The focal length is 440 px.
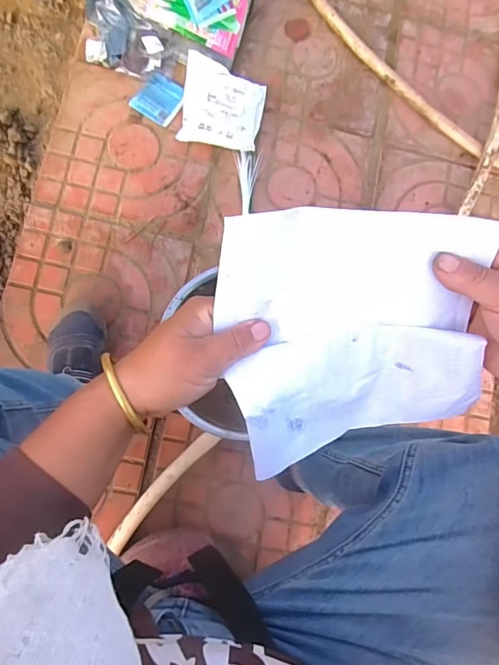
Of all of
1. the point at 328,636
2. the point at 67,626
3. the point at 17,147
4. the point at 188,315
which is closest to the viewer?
the point at 67,626

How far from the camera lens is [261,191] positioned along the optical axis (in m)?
0.830

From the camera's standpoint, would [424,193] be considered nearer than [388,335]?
No

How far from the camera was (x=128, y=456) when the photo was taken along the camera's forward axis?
737 mm

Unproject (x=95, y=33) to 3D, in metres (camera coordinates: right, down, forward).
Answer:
(-0.293, -0.570, 0.841)

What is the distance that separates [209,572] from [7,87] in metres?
0.893

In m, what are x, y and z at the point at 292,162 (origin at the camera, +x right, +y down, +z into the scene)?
(0.082, -0.328, 0.851)

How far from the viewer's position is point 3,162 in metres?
0.778

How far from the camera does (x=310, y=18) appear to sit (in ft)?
2.970

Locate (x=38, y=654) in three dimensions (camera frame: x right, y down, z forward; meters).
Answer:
(-0.070, 0.107, 0.146)

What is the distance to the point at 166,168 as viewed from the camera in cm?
81.9

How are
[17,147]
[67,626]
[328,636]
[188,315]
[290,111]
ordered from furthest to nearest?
1. [290,111]
2. [17,147]
3. [328,636]
4. [188,315]
5. [67,626]

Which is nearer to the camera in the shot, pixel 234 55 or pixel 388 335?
pixel 388 335

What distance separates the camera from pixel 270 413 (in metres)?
0.305

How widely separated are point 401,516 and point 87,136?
31.27 inches

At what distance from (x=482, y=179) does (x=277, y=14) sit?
53.3 cm

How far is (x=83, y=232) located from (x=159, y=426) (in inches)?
14.32

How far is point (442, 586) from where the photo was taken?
350 mm

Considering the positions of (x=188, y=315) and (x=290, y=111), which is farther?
(x=290, y=111)

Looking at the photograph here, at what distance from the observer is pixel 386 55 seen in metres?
0.904

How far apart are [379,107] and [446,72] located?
0.584 ft

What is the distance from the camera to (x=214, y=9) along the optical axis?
84.6 cm

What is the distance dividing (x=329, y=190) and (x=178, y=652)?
0.779 meters
